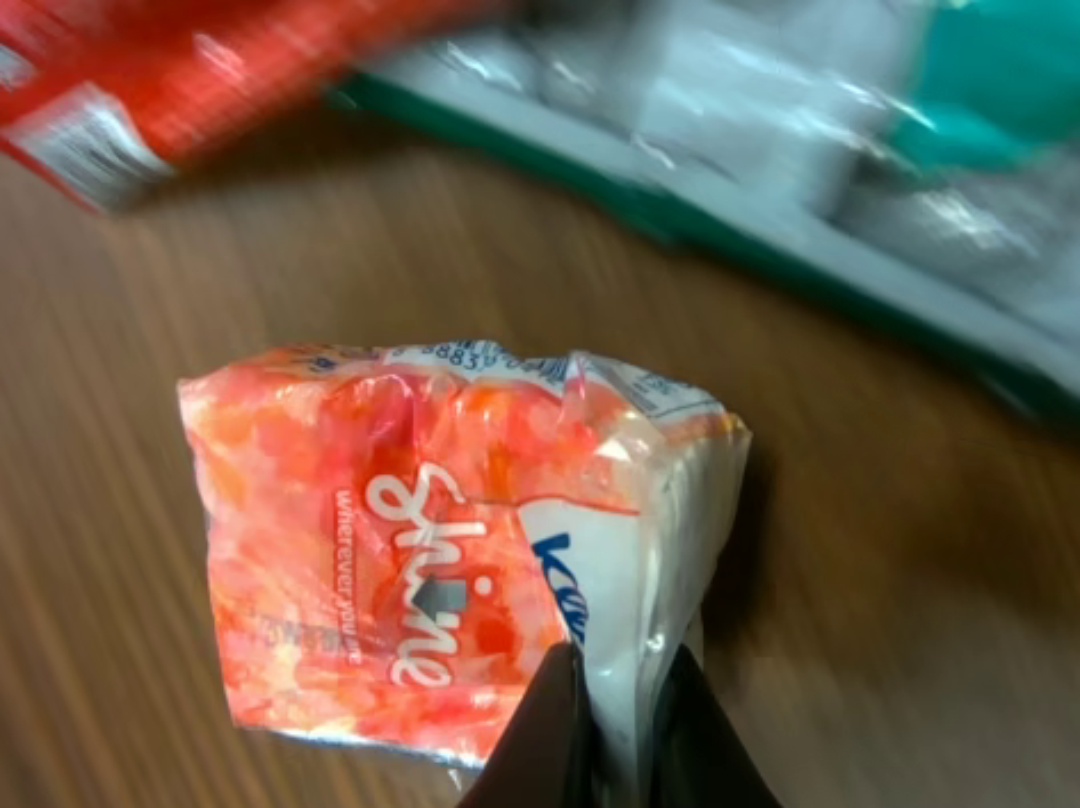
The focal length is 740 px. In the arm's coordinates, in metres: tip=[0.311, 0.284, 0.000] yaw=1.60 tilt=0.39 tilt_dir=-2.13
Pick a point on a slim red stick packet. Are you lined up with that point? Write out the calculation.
Slim red stick packet: at (106, 87)
Spot straight below the gripper: (653, 630)
Offset right in the picture ≈ -0.076 m
Offset up in the picture ≈ 0.076 m
Picture right, in the arm's axes = (cos(yaw), sin(yaw)) = (cos(1.60), sin(1.60)) = (-0.029, 1.000)
Picture up, in the arm's axes = (-sin(yaw), cos(yaw)) = (-1.000, -0.029)
Move = offset right * picture right + offset up * picture up = -0.076 * (-0.029, 1.000) + 0.076 * (-1.000, -0.029) = (-0.074, -0.078) m
Goal = tip + move = (0.311, 0.284) + (-0.074, -0.078) = (0.237, 0.206) m
Distance to move = sqrt((-0.074)^2 + (-0.078)^2) = 0.108 m
Lined up (within 0.02 m)? 0.108 >= 0.02, so no
